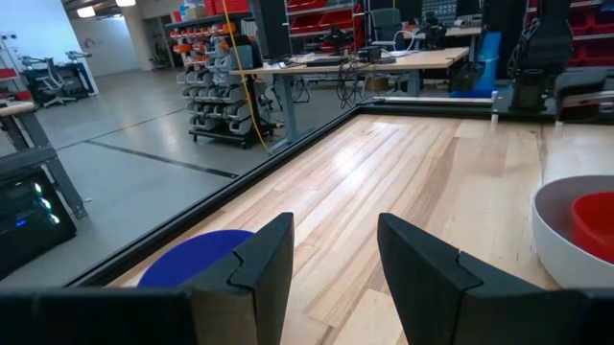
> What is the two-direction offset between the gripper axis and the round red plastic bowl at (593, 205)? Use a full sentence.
Aligning the claw with the round red plastic bowl at (593, 205) in the tool frame takes 26.8 centimeters right and 7.6 centimeters down.
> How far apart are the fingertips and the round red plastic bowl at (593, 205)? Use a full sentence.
Measured from the fingertips, the round red plastic bowl is 33.0 centimeters away.
